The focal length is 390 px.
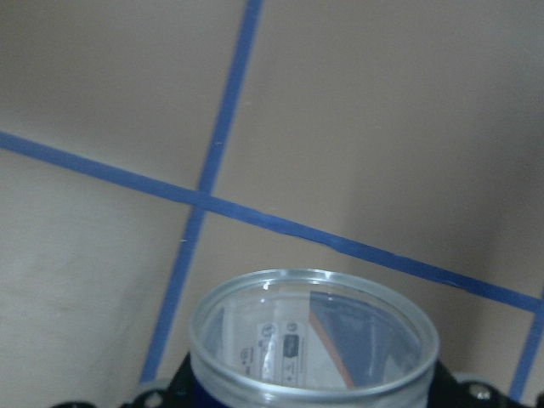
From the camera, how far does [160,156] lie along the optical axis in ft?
0.808

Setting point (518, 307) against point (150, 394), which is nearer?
point (150, 394)

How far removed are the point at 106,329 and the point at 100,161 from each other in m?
0.106

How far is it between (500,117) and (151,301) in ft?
0.830

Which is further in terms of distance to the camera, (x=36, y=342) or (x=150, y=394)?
(x=36, y=342)

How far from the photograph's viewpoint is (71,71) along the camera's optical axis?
24.1 cm

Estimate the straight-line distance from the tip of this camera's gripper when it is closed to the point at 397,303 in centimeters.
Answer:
6.9

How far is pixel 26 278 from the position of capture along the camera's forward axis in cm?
24.7

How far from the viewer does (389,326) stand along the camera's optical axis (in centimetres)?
16.4

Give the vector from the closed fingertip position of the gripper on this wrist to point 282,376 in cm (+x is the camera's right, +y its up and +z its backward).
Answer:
(-0.8, -1.5, -0.7)

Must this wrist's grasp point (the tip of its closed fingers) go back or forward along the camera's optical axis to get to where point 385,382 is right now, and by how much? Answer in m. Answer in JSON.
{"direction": "back", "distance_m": 0.040}

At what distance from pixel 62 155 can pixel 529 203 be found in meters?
0.301

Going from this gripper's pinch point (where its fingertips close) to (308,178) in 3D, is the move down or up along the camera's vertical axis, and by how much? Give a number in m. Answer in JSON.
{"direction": "up", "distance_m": 0.075}

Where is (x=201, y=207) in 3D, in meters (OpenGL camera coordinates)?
(-0.045, -0.001, -0.249)

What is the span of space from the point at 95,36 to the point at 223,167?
11.1 centimetres

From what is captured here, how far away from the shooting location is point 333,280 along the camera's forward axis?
185 millimetres

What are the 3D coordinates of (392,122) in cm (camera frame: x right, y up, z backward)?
(7.6, 5.3, -25.1)

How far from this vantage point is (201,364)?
4.78 inches

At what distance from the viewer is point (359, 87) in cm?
24.9

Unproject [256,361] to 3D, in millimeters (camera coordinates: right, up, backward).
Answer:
(-7, -67, -168)

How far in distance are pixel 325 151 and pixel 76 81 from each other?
160mm

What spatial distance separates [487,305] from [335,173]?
0.441ft

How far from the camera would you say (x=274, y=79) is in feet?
0.810

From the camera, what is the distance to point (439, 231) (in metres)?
0.257

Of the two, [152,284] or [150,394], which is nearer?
[150,394]
